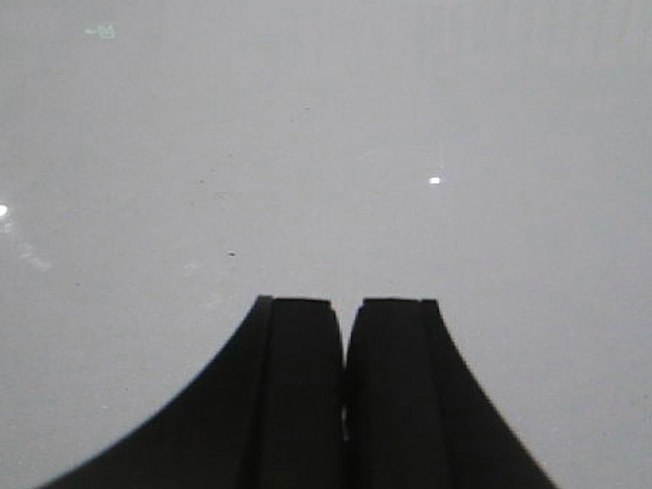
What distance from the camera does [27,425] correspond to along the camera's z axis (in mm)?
287

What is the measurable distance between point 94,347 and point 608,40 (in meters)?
0.424

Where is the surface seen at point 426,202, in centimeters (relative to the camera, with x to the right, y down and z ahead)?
(5.5, -2.3, 37.7)

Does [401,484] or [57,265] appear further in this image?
[57,265]

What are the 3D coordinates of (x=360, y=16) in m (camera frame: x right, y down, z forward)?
(0.029, -0.195, 0.584)

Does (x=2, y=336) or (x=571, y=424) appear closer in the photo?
(x=571, y=424)

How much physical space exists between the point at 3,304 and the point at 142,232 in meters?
0.074

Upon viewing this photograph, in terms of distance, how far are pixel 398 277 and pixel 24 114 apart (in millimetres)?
306

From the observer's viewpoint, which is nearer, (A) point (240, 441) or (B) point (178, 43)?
(A) point (240, 441)

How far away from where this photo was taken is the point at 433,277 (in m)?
0.332

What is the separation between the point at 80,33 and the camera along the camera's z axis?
1.947 feet

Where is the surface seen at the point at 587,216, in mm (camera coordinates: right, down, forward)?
(135, -14, 358)

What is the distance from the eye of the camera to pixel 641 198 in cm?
36.6

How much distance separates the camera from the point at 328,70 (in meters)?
0.509

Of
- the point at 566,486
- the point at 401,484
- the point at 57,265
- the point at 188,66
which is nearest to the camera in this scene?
the point at 401,484

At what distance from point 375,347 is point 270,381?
0.055 feet

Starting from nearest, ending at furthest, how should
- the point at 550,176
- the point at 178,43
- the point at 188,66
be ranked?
the point at 550,176, the point at 188,66, the point at 178,43

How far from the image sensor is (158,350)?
1.020ft

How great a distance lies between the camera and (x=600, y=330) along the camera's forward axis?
0.301 metres

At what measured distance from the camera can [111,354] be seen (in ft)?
1.023

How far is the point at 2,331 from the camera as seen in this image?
0.327 meters

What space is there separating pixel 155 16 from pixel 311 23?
0.475 feet

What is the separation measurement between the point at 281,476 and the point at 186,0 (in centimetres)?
62.6
